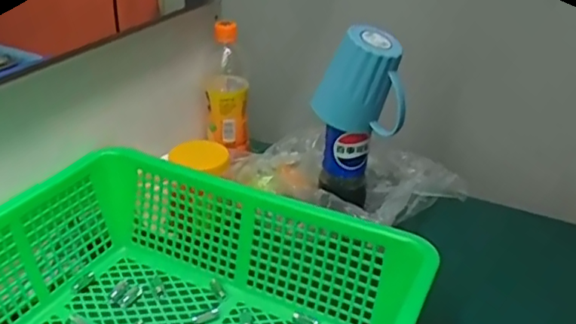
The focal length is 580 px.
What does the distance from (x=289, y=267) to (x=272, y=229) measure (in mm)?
43

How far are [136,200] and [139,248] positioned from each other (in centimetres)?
5.6

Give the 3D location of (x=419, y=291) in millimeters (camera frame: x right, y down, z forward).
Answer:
(117, 115, 515)

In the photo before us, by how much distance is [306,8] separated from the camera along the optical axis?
1426 millimetres

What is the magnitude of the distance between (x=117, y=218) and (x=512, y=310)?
0.563 metres

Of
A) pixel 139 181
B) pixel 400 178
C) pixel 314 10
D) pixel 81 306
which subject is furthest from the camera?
pixel 314 10

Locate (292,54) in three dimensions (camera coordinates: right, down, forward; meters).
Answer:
(0.011, -0.295, 1.584)

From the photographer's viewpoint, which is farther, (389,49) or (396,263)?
(389,49)

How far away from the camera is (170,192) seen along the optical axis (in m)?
0.646

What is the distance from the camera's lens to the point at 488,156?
3.472ft

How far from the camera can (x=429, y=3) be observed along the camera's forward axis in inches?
40.39

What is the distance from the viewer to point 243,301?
613 millimetres

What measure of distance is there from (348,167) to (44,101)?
0.402 meters

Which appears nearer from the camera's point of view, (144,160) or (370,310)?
(370,310)

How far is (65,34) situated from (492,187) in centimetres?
108.7

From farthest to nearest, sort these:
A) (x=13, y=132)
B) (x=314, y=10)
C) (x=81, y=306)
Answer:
(x=314, y=10), (x=13, y=132), (x=81, y=306)

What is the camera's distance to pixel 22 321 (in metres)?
0.569

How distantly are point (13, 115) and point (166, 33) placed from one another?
0.729 ft

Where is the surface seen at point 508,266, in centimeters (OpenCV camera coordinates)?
(30.9, 14.6, 80.8)

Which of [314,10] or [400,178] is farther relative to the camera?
[314,10]

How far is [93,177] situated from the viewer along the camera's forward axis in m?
0.675

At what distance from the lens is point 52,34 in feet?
4.759

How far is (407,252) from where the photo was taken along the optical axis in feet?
1.753
